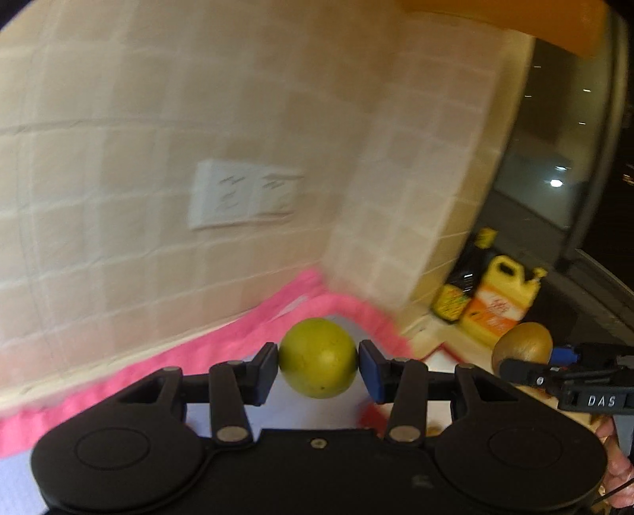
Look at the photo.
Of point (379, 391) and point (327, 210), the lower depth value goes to point (379, 391).
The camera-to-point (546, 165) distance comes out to 54cm.
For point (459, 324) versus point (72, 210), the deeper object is point (459, 324).
